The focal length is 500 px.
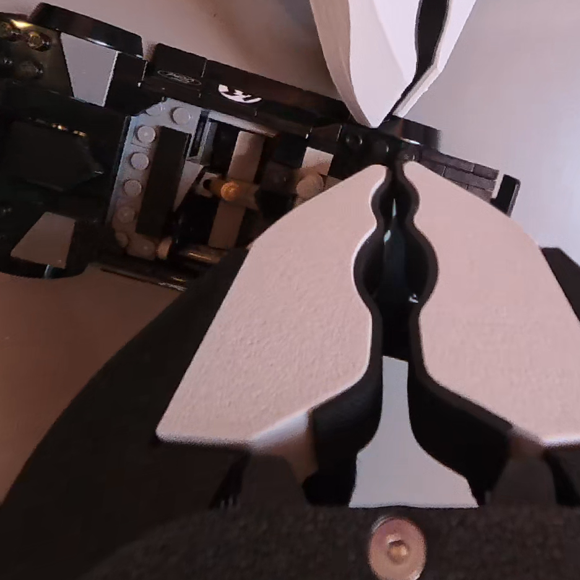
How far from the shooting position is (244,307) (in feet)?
0.289

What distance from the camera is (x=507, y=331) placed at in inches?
2.96

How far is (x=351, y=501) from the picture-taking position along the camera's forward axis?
0.205m

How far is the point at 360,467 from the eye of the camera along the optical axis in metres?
0.200

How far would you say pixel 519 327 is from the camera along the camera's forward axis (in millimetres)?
75

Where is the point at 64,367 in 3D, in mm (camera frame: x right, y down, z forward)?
(-75, 24, 205)

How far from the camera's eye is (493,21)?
14.4cm

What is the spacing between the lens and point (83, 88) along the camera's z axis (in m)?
0.147

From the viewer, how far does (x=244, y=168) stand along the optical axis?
0.155 m

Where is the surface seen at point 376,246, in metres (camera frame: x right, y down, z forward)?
(0.019, -0.009, 0.102)

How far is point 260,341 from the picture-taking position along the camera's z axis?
82 mm
